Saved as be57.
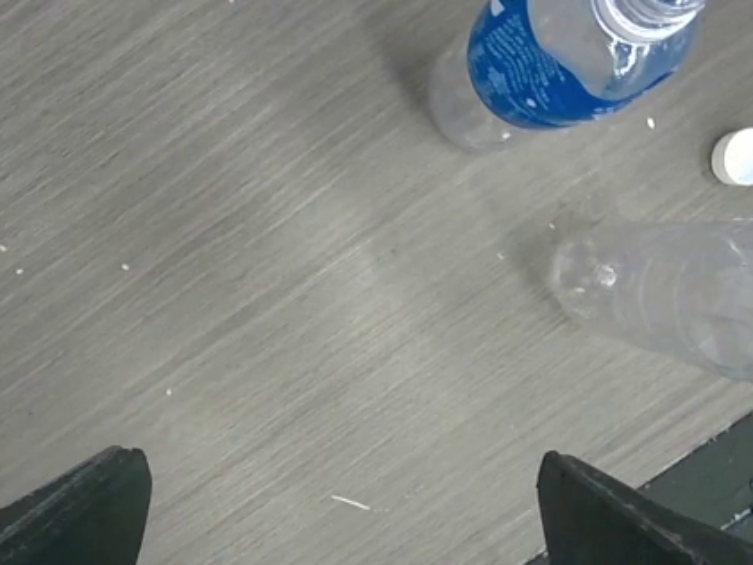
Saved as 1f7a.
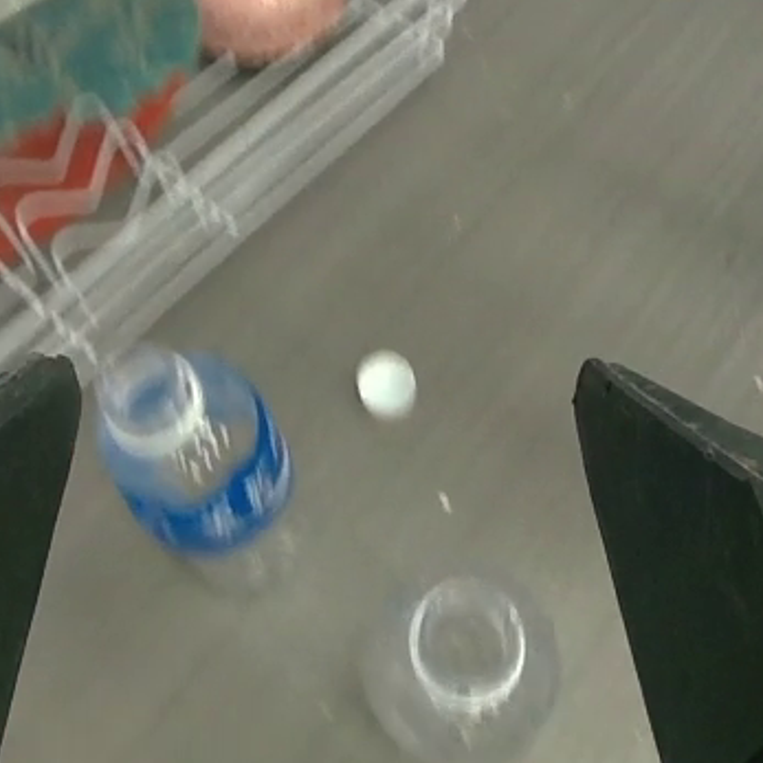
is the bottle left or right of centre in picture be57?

Right.

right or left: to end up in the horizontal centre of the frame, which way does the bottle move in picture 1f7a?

Right.

